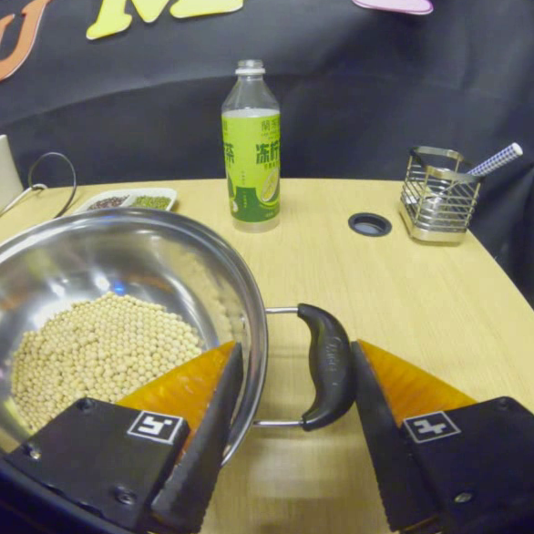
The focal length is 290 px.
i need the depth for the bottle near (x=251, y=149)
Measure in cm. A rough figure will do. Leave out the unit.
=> 29
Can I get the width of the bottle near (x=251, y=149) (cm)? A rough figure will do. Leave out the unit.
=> 6
